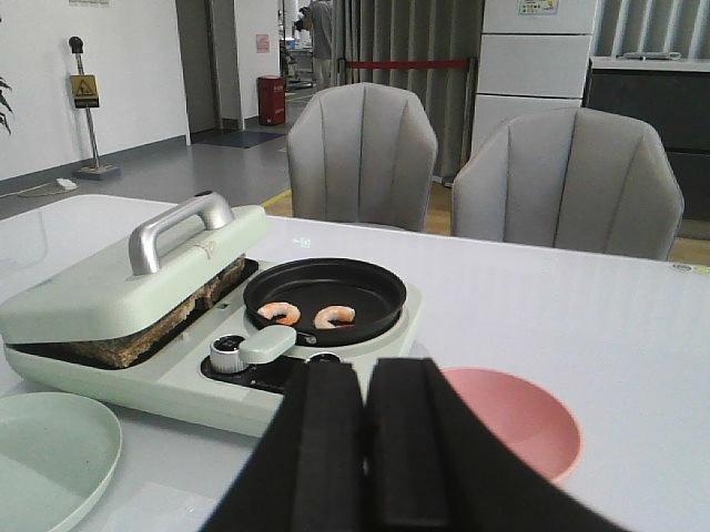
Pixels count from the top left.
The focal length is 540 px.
Question: In this picture, how far from the camera is the point at [575, 203]?
A. 0.7 m
B. 1.3 m
Answer: B

Question: Find the depth of the point at [581, 176].
A. 1.3 m
B. 5.2 m
C. 2.6 m
Answer: A

Question: Which is the far one, the point at [358, 131] or the point at [391, 420]?
A. the point at [391, 420]
B. the point at [358, 131]
Answer: B

Question: For this image, determine the depth of the point at [355, 90].
A. 1.8 m
B. 3.2 m
Answer: A

Question: Camera-to-point at [214, 198] range?
A. 0.3 m
B. 0.2 m
C. 0.5 m
D. 1.0 m
Answer: C

Question: Give an estimate of the distance between the point at [581, 176] and the point at [355, 90].
A. 0.9 m
B. 1.7 m
C. 0.4 m
Answer: A

Question: Estimate depth: the point at [194, 336]. Use m. Round it.
Answer: 0.5 m

